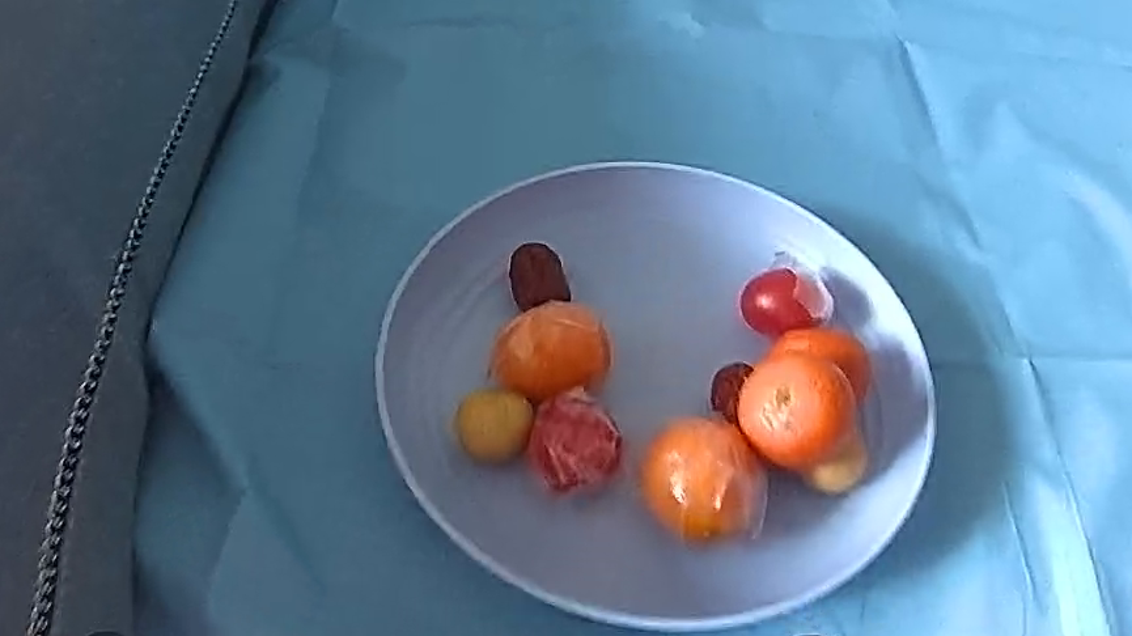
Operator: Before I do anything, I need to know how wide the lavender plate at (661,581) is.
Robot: 19.7 centimetres.
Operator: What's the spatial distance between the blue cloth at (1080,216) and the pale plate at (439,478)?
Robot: 33.6 centimetres.
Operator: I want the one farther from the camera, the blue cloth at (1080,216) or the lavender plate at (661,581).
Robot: The blue cloth.
